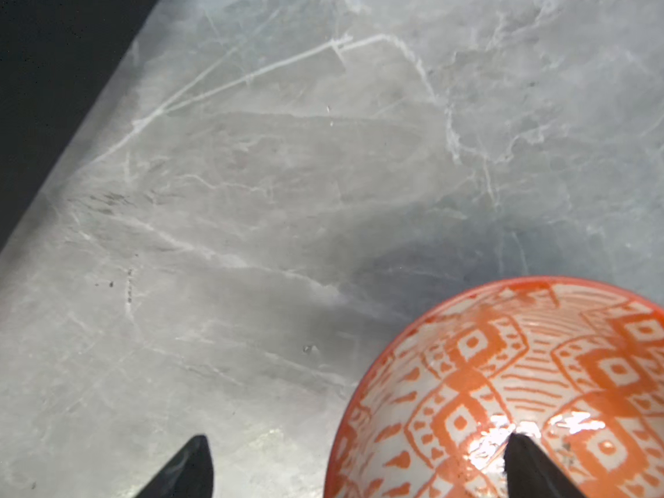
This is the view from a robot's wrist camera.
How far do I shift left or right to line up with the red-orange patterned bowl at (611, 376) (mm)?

85 mm right

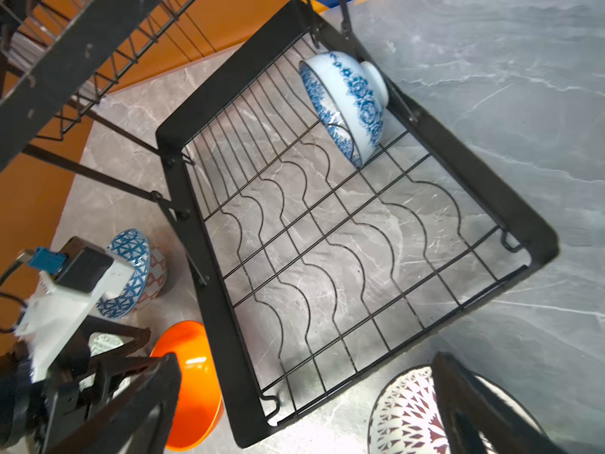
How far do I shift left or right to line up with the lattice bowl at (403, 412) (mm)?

76 mm right

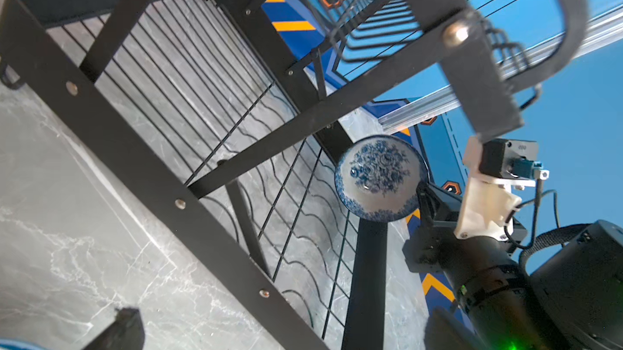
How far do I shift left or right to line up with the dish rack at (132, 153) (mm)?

102 mm left

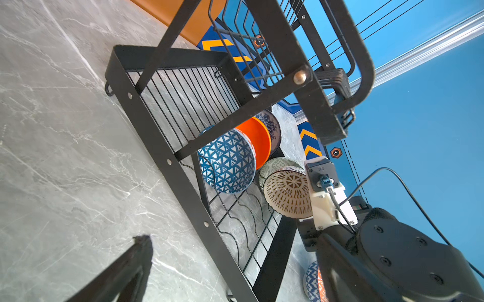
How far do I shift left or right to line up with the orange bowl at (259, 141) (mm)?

51 mm right

